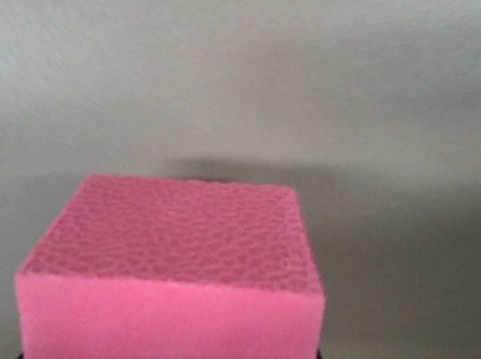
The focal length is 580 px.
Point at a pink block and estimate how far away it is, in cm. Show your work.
Pixel: (171, 295)
Edges: (21, 333), (319, 333)
Apparent span = 319 - 21 = 298 px
True span ≈ 5.8 cm
Depth = focal length × true span / apparent span = 580 × 5.8 / 298 = 11.3 cm
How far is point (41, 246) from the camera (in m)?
0.12
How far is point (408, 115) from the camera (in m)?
0.20
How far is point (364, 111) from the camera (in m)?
0.20
